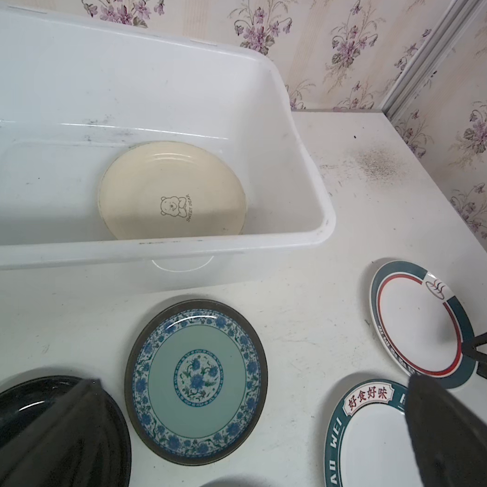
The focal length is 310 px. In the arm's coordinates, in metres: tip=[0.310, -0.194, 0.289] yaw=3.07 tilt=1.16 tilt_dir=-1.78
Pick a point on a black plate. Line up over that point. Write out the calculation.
Black plate: at (14, 408)
Spot straight below the gripper: (176, 450)
Offset right in the picture ≈ -0.144 m
Offset up in the picture ≈ 0.026 m
Picture right, in the arm's axes = (cos(yaw), sin(yaw)) = (cos(3.07), sin(3.07)) = (-0.997, 0.072)
Picture up, in the arm's axes = (-sin(yaw), cos(yaw)) = (-0.072, -0.997)
Move = offset right × picture right + offset up × picture up = -0.144 × (-0.997, 0.072) + 0.026 × (-0.072, -0.997) = (0.142, -0.036) m
Target = tip + move = (0.310, -0.194) + (0.142, -0.036) = (0.452, -0.230) m
Length of the move = √(0.142² + (-0.036)²) = 0.146 m
Lined up before moving (within 0.02 m)? 0.146 ≥ 0.02, so no
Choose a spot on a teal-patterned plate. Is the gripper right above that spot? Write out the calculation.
Teal-patterned plate: at (196, 364)
Spot straight below the gripper: (176, 450)
Offset right in the picture ≈ 0.012 m
Offset up in the picture ≈ 0.075 m
Picture right, in the arm's axes = (cos(yaw), sin(yaw)) = (cos(3.07), sin(3.07)) = (-0.997, 0.072)
Picture up, in the arm's axes = (-sin(yaw), cos(yaw)) = (-0.072, -0.997)
Move = offset right × picture right + offset up × picture up = 0.012 × (-0.997, 0.072) + 0.075 × (-0.072, -0.997) = (-0.017, -0.074) m
Target = tip + move = (0.310, -0.194) + (-0.017, -0.074) = (0.293, -0.268) m
Length of the move = √((-0.017)² + (-0.074)²) = 0.076 m
Lined up (within 0.02 m)? 0.076 ≥ 0.02, so no
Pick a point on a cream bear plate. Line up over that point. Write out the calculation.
Cream bear plate: at (172, 192)
Spot straight below the gripper: (176, 450)
Offset right in the picture ≈ -0.051 m
Offset up in the picture ≈ 0.279 m
Picture right, in the arm's axes = (cos(yaw), sin(yaw)) = (cos(3.07), sin(3.07)) = (-0.997, 0.072)
Picture up, in the arm's axes = (-sin(yaw), cos(yaw)) = (-0.072, -0.997)
Move = offset right × picture right + offset up × picture up = -0.051 × (-0.997, 0.072) + 0.279 × (-0.072, -0.997) = (0.031, -0.282) m
Target = tip + move = (0.310, -0.194) + (0.031, -0.282) = (0.341, -0.476) m
Length of the move = √(0.031² + (-0.282)²) = 0.284 m
Lined up before moving (within 0.02 m)? 0.284 ≥ 0.02, so no
